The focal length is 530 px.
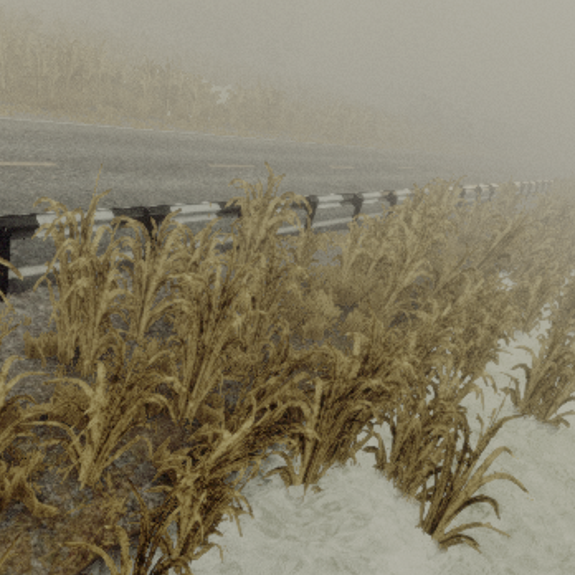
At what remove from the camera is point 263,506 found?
17.3 feet

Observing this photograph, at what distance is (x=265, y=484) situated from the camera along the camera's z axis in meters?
5.43

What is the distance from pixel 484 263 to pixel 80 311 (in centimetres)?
935

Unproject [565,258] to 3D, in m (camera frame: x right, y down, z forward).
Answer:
(8.54, -0.89, 15.06)

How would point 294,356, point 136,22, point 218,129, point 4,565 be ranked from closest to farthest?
1. point 4,565
2. point 294,356
3. point 218,129
4. point 136,22

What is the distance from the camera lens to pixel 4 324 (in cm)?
607

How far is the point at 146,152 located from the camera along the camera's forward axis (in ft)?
44.8

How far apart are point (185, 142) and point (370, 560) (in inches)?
534

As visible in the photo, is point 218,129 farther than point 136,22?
No

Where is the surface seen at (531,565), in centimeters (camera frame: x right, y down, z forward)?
(262, 299, 533)

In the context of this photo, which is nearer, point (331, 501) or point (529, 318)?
point (331, 501)

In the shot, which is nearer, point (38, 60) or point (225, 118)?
point (38, 60)

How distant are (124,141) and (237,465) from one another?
11.9 metres

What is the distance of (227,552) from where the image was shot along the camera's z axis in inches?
188

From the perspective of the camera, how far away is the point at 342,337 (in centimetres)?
788

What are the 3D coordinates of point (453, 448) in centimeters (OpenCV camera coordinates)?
(155, 149, 470)

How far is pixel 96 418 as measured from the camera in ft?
12.6

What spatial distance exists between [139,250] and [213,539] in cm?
310

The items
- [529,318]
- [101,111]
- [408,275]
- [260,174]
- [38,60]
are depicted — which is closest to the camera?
[408,275]
